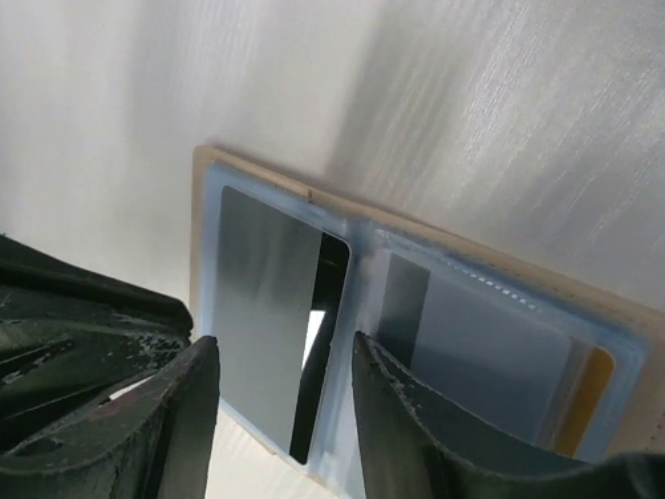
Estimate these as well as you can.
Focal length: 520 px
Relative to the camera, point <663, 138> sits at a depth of 10.0 centimetres.
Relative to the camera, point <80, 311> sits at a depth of 14.3 centimetres.
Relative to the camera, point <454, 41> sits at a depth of 12.1 centimetres.
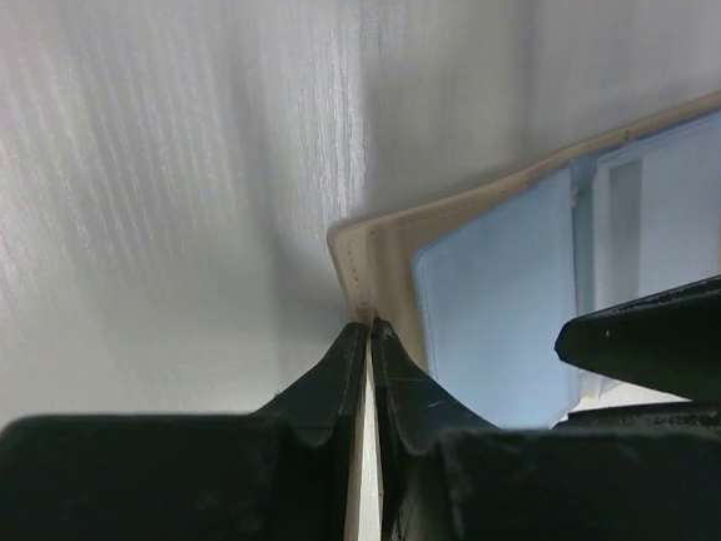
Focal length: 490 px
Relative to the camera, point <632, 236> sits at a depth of 16.6 centimetres.
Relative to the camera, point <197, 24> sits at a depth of 10.6 centimetres.
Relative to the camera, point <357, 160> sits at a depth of 13.0 centimetres.
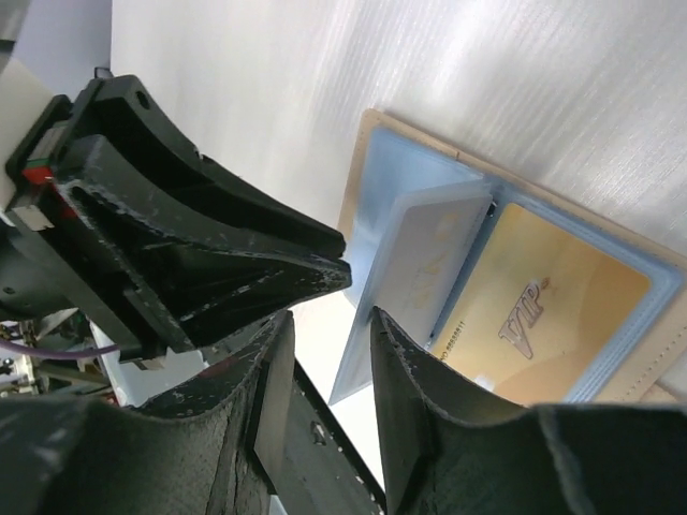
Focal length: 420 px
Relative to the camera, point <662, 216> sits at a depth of 13.1 centimetres.
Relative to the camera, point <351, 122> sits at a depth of 22.7 centimetres.
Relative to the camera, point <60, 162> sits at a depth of 12.4 centimetres.
